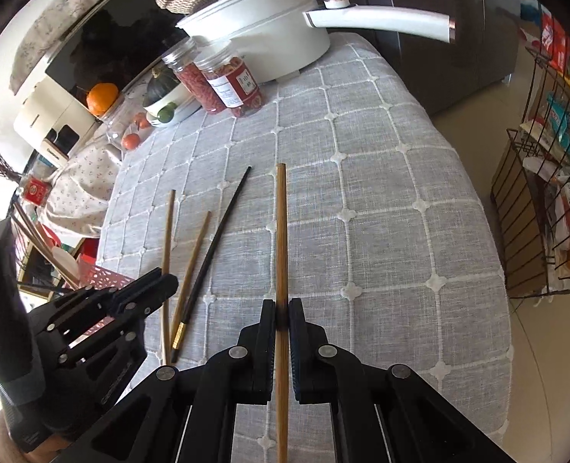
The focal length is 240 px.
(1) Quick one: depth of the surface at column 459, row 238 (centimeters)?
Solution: Roughly 15.9 cm.
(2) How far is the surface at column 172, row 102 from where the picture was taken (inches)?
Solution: Roughly 13.6 in.
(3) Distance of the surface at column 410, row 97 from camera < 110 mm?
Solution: No.
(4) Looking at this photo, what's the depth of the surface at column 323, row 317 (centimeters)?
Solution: Roughly 18.1 cm.
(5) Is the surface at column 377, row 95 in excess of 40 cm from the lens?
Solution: No.
